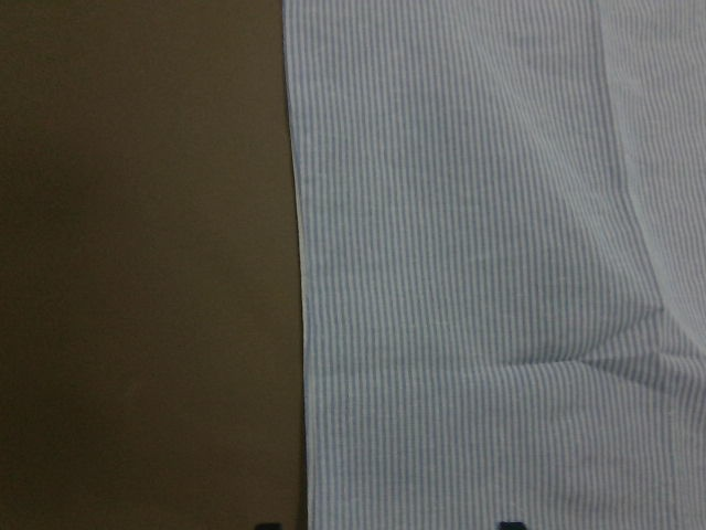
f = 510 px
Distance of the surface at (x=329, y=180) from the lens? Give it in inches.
Around 7.3 inches.
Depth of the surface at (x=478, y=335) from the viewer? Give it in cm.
Depth: 18.5 centimetres.
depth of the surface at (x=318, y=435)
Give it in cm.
Roughly 17.0 centimetres from the viewpoint.
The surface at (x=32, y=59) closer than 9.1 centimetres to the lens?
No.
